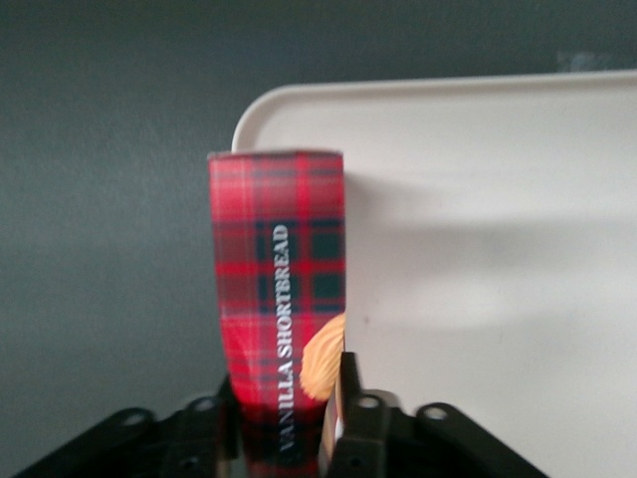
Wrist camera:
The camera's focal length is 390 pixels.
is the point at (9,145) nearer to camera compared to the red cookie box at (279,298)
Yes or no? no
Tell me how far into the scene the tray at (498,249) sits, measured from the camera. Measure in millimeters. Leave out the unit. 217
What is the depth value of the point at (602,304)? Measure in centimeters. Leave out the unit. 22.0
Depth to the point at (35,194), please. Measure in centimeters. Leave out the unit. 21.3
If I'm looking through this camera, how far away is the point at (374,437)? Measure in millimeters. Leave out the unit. 94
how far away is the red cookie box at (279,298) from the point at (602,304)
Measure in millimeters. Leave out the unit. 205
